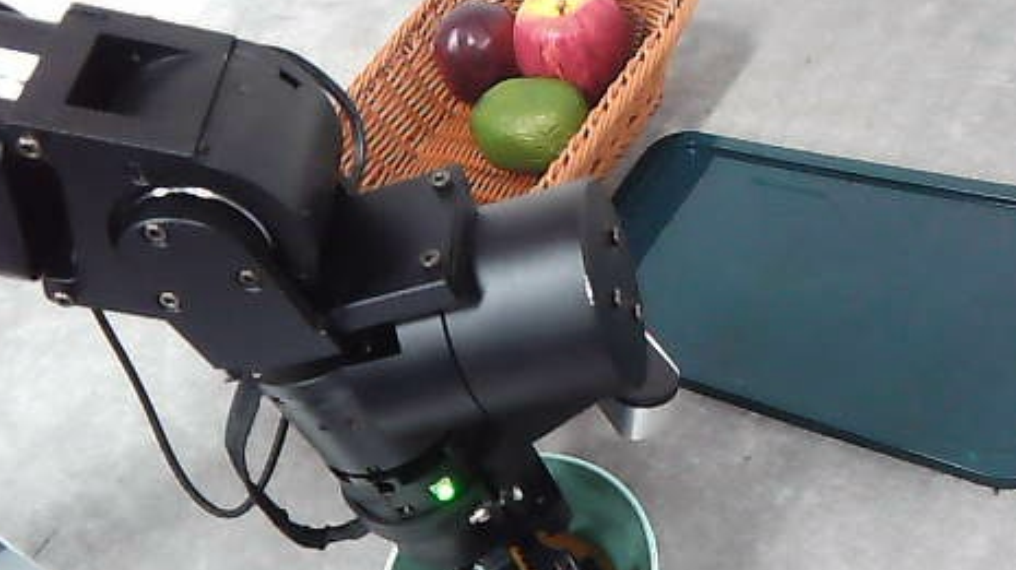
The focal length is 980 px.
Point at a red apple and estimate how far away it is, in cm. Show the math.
Location: (569, 25)
Edges: (518, 9), (628, 53)
Span in the image = √((628 − 518)² + (53 − 9)²) = 118 px
Real span ≈ 7.0 cm
Depth = focal length × real span ÷ span in the image = 980 × 7.0 ÷ 118 = 58.1 cm
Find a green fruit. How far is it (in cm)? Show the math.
Location: (525, 121)
Edges: (492, 162), (555, 78)
Span in the image = √((555 − 492)² + (162 − 78)²) = 105 px
Real span ≈ 6.0 cm
Depth = focal length × real span ÷ span in the image = 980 × 6.0 ÷ 105 = 56.0 cm
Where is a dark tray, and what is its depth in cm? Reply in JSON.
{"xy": [918, 317], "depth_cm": 46.9}
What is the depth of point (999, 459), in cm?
41.3
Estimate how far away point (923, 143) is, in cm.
53.3
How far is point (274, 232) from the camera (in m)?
0.238
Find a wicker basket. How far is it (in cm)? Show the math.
Location: (418, 123)
Edges: (362, 73), (661, 89)
Span in the image = √((661 − 362)² + (89 − 73)²) = 299 px
Real span ≈ 19.0 cm
Depth = focal length × real span ÷ span in the image = 980 × 19.0 ÷ 299 = 62.3 cm
